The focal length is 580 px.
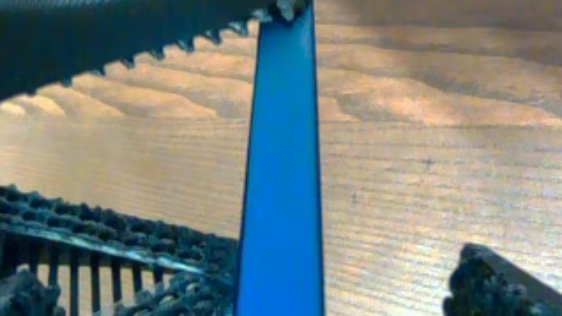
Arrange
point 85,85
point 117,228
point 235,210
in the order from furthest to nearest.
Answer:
point 85,85, point 235,210, point 117,228

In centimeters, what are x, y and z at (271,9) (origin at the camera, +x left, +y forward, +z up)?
(0.1, 7.5, 2.0)

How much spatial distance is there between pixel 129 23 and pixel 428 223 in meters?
0.204

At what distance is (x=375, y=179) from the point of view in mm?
262

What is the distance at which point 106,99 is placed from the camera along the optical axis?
39.2cm

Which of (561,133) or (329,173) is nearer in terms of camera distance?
(561,133)

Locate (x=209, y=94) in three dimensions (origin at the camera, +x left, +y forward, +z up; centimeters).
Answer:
(4.2, 33.3, 3.8)

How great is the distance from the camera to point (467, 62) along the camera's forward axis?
0.802ft

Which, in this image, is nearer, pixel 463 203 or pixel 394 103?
pixel 463 203

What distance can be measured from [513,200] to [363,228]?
6.4 centimetres

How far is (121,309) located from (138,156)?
251 millimetres

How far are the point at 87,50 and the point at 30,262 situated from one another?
9.2 centimetres

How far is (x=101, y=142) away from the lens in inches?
15.29

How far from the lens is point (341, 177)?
27.2 centimetres

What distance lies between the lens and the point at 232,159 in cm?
31.4

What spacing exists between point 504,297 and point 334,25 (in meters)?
0.221

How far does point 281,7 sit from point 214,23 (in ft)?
0.035

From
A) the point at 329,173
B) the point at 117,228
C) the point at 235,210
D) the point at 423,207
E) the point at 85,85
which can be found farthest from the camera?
the point at 85,85

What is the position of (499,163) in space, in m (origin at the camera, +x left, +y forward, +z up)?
(-0.084, 0.231, -0.001)

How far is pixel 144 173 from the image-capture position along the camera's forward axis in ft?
1.166

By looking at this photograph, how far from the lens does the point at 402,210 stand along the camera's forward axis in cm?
25.2

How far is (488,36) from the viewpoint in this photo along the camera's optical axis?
9.46 inches

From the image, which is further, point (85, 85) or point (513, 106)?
point (85, 85)
